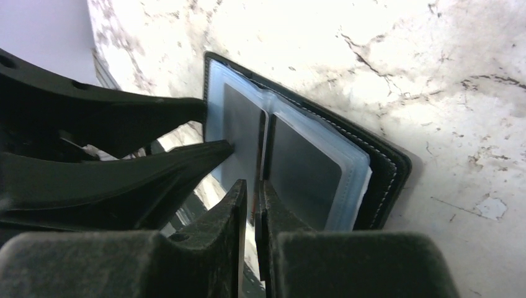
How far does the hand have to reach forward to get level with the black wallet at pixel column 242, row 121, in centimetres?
Close to 3.9 centimetres.

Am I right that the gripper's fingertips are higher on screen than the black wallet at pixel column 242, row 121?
No.

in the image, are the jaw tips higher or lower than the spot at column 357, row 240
In the image, the jaw tips appear higher than the spot at column 357, row 240.

